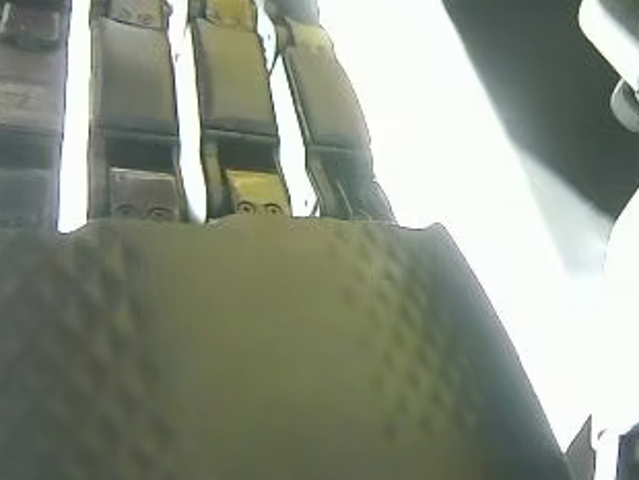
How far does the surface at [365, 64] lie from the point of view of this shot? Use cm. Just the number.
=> 41.0
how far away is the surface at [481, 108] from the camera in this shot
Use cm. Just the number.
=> 47.1
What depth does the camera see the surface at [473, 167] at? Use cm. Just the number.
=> 48.5
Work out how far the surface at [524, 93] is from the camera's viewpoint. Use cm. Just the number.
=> 48.3
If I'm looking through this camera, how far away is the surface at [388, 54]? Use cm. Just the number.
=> 41.6
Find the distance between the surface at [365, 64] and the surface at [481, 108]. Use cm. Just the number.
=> 10.9
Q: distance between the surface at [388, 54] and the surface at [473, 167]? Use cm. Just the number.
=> 11.9
